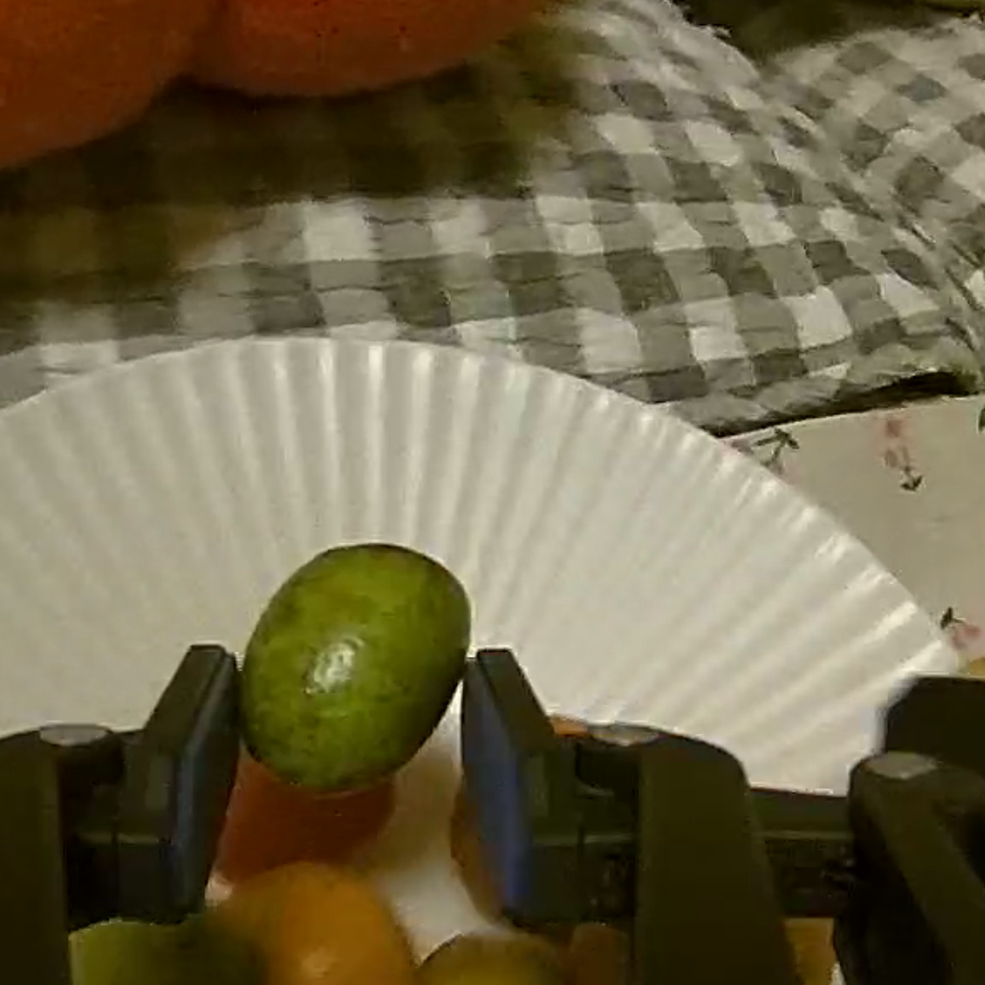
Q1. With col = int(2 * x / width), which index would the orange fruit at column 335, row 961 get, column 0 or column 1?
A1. Column 0.

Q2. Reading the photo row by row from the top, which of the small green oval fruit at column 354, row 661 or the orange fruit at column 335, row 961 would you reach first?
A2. The small green oval fruit.

